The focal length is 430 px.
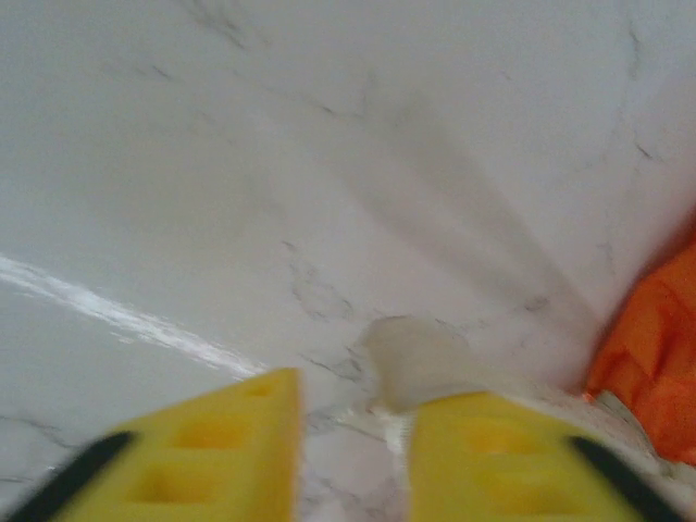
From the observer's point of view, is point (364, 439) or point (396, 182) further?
point (364, 439)

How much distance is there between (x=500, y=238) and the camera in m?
0.153

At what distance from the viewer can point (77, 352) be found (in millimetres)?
111

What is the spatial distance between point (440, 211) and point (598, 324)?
124 mm

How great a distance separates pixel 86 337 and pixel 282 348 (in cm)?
5.5

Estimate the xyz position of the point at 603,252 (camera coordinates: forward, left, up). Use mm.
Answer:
(181, -110, 3)

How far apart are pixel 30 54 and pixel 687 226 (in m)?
0.251

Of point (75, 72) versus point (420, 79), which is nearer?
point (75, 72)

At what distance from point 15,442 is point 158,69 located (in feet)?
0.349

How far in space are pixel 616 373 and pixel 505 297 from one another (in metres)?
0.077

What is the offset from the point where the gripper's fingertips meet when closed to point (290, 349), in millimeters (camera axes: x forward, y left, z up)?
(43, 19, 0)

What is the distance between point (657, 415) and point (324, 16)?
0.685 ft

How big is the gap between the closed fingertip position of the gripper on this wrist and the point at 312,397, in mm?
61

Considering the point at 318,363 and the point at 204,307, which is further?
the point at 318,363

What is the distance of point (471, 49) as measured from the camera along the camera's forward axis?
0.380ft

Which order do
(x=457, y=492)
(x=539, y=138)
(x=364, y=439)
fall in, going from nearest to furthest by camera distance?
(x=457, y=492) → (x=539, y=138) → (x=364, y=439)

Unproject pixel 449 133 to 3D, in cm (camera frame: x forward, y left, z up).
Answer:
(12.5, -3.0, 3.7)

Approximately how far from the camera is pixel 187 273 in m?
0.113

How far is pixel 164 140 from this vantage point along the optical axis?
0.097 meters

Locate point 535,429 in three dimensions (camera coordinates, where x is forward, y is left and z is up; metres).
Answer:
(0.066, -0.030, -0.027)

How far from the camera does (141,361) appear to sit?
119 mm

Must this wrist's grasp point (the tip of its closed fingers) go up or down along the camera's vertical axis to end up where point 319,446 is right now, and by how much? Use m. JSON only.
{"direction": "down", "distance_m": 0.043}

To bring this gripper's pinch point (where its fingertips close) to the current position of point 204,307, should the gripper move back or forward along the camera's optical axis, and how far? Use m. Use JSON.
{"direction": "forward", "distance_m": 0.024}

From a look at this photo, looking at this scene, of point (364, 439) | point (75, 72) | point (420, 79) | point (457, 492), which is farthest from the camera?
point (364, 439)

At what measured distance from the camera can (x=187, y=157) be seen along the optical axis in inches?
3.95

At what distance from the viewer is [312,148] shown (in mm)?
111

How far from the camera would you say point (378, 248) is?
0.439 ft
